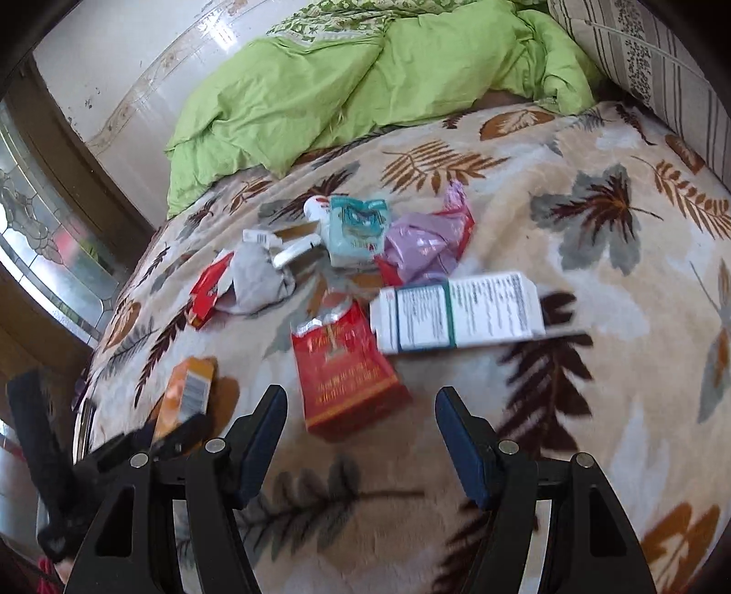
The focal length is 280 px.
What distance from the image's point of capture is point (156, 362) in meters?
0.277

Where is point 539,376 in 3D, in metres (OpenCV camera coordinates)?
(0.094, 0.032, 0.123)

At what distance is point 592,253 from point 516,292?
10.1 centimetres

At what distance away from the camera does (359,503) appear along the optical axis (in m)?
0.121

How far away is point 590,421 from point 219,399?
253 mm

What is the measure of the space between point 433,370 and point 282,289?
0.498 ft

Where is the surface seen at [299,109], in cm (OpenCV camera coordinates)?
(-10.9, -36.9, 39.7)

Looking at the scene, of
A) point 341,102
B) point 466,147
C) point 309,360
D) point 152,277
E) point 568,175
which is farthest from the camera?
point 152,277

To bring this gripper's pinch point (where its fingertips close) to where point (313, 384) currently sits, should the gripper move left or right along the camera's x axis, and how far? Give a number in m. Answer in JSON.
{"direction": "left", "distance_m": 0.027}

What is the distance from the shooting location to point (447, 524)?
0.324 ft

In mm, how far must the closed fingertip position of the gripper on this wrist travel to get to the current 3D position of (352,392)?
12

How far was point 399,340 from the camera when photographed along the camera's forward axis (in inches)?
5.47

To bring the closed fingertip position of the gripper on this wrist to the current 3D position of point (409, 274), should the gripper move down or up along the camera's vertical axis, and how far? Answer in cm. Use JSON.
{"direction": "up", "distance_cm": 6.3}

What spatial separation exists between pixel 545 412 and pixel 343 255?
170mm

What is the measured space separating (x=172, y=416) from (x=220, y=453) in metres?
0.150

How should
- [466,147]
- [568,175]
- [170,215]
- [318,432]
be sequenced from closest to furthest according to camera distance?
[318,432] < [568,175] < [466,147] < [170,215]

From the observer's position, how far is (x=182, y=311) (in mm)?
315

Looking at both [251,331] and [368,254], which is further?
[251,331]

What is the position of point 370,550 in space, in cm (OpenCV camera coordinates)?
(0.5, 11.7, 10.3)

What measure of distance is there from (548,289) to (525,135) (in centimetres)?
26.8

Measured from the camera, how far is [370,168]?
0.343 meters

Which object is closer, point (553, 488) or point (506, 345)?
point (553, 488)

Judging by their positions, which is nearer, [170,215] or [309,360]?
[309,360]

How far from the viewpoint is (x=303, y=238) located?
239mm

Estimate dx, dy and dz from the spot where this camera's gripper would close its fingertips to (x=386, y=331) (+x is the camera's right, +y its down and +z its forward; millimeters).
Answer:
(12, -28, 16)

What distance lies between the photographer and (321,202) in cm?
27.0

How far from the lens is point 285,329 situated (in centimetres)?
22.4
